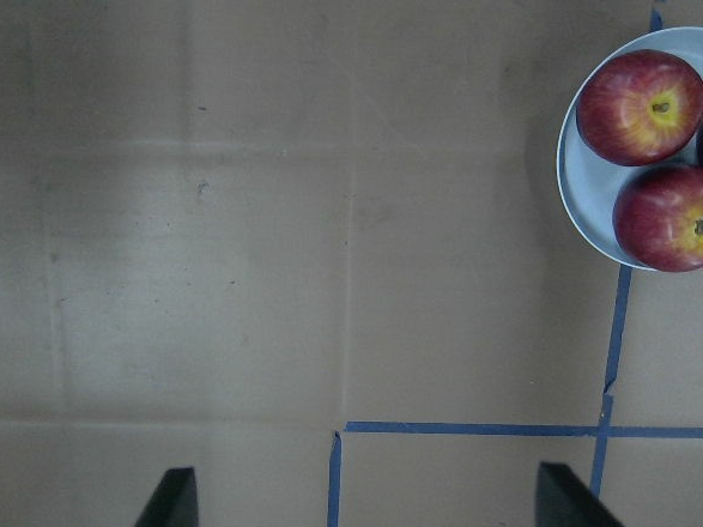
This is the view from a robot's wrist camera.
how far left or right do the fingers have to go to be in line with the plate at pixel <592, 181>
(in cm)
20.1 cm to the right
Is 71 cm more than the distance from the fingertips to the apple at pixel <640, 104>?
yes
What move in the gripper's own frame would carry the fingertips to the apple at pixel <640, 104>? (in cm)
19.9 cm to the right / 15.4 cm up / 22.1 cm forward
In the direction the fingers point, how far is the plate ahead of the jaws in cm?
28.9 cm
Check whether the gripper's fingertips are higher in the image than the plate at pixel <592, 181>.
no
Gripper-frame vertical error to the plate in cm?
10.8 cm up
